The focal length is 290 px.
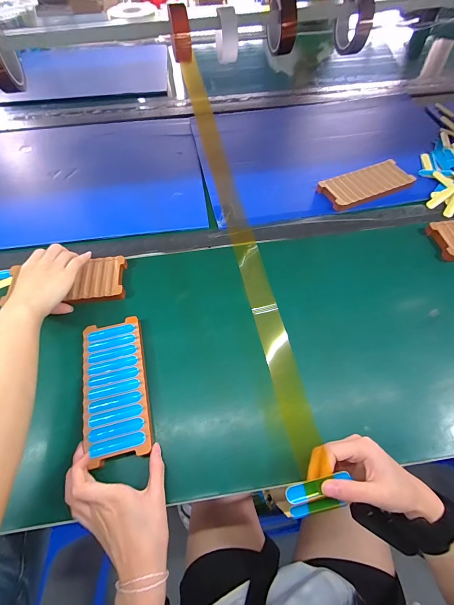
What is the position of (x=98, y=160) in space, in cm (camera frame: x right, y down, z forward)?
(-28.8, -31.7, 64.6)

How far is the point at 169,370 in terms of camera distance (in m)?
0.385

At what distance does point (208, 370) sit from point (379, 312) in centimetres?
30.4

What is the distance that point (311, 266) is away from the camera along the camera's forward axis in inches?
19.87

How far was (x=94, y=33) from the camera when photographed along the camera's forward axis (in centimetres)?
103.8

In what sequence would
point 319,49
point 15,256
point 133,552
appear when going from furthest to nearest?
1. point 319,49
2. point 15,256
3. point 133,552

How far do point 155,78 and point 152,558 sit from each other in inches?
55.65

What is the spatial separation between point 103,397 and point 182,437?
4.23 inches

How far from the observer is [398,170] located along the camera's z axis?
0.568 meters

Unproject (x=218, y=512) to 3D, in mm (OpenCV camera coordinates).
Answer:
(-15, 366, 501)

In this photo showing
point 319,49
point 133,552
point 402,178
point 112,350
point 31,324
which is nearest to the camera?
point 133,552

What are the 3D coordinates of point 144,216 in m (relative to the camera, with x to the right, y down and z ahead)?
(-0.155, -0.162, 0.542)

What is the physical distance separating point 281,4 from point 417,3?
0.908 meters

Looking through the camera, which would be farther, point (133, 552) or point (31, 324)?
point (31, 324)

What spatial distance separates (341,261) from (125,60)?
1165 mm

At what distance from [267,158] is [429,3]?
0.839m

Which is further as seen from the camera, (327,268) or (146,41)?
(146,41)

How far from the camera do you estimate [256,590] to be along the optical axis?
0.410 metres

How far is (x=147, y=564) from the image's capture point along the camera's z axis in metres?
0.258

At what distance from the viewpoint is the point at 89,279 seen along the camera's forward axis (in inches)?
17.34

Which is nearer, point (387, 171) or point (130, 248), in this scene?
point (130, 248)

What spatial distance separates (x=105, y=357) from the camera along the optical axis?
1.239 ft

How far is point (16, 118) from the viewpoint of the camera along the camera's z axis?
736mm
